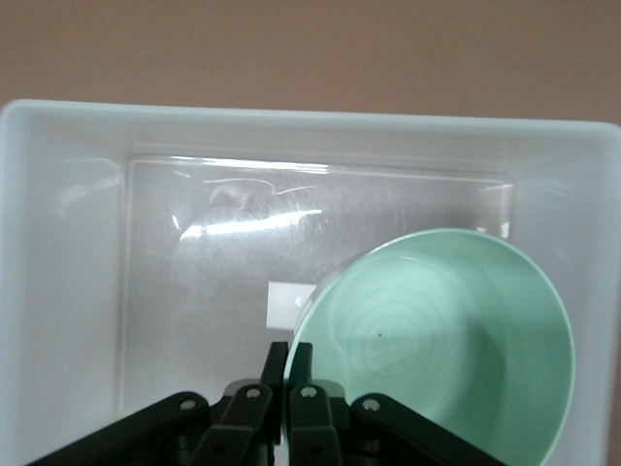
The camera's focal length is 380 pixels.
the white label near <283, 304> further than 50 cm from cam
No
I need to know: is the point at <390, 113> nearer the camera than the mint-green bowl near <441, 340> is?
No
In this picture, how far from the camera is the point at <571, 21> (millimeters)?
271 mm
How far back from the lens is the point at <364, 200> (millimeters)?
286 mm
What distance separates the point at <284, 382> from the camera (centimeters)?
13.2 cm
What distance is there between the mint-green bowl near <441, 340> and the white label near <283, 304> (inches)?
5.4 in
